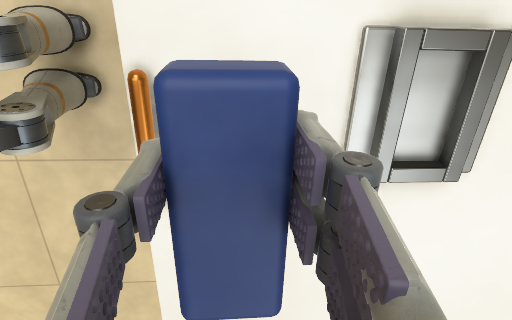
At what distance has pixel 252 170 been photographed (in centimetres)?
11.6

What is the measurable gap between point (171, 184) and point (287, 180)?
43 mm

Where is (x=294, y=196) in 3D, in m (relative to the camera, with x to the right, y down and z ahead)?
(0.015, 0.015, 0.126)

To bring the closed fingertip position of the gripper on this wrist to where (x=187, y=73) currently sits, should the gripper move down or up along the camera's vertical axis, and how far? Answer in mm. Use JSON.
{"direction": "up", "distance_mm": 34}

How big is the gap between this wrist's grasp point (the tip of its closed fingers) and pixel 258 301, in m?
0.06

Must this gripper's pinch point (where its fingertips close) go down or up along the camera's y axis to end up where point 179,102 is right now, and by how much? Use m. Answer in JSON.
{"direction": "up", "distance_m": 0.025}

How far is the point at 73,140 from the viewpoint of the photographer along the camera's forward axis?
3.543 feet

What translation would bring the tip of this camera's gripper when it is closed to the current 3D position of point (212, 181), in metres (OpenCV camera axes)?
(-0.005, 0.002, -0.013)

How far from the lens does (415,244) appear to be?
0.40 metres

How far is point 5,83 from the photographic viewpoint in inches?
38.69

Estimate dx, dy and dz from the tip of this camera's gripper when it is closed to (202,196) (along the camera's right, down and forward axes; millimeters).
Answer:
(-9, 8, -11)

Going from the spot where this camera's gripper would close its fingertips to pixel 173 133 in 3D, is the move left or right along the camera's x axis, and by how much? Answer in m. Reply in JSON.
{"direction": "left", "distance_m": 0.017}

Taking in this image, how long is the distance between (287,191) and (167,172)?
46 millimetres

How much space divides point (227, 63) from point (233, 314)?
0.11 metres

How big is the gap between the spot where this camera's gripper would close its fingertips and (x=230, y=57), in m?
0.19

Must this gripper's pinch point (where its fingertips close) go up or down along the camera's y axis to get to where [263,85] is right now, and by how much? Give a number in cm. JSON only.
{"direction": "up", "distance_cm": 3.0}

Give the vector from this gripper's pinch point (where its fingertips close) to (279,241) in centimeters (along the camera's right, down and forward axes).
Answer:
(2.1, 2.8, 0.2)

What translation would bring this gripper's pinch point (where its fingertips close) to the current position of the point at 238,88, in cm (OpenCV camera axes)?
(0.5, -2.9, -2.7)

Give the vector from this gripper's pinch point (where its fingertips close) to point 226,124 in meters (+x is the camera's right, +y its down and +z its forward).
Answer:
(0.001, -0.018, -0.023)

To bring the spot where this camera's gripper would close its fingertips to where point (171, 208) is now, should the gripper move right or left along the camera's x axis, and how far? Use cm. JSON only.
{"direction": "left", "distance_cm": 2.2}
